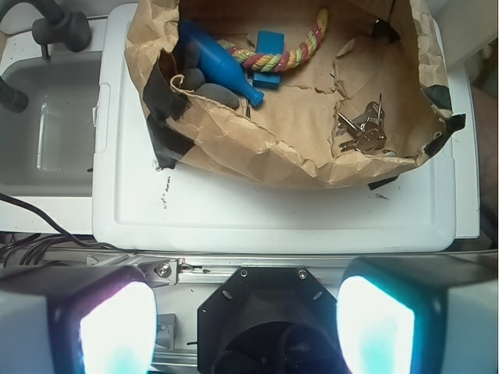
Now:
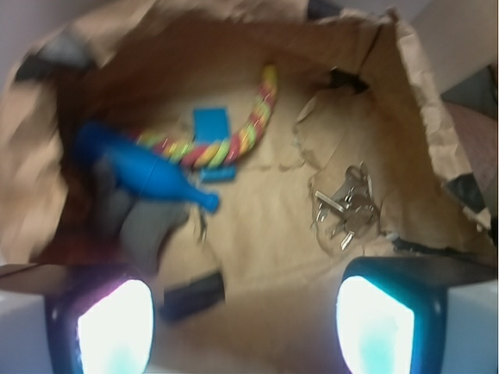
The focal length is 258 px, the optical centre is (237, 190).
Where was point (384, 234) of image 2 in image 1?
[384, 151]
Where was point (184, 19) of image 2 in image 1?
out of view
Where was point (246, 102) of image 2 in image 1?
[300, 35]
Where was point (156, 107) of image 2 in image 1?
[232, 25]
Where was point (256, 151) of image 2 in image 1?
[299, 74]
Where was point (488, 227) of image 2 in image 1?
[446, 118]
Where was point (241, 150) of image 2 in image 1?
[288, 64]
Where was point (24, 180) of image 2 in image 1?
[158, 23]
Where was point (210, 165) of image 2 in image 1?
[263, 69]
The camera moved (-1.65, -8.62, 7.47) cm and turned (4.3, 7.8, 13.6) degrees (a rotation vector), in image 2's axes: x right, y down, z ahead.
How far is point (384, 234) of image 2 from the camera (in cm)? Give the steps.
Match in image 1: (384, 151)
Lens distortion: small
Corrected for the turn = (384, 151) rotated by (-4.3, -7.8, -13.6) degrees = (330, 145)
Disparity in y = 145 - 234 = -89 px
Pixels from centre = 145 - 190 = -45 px
Depth = (focal length * move down - pixels from centre * move ahead) / disparity = (258 * (-8.62) - (-45) * 7.47) / (-89) = (-2223.96 - (-336.15)) / (-89) = -1887.81 / (-89) = 21.2 cm
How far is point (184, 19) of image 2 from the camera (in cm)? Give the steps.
Match in image 1: out of view, so can't triangulate
Estimated depth ~ 16.3 cm
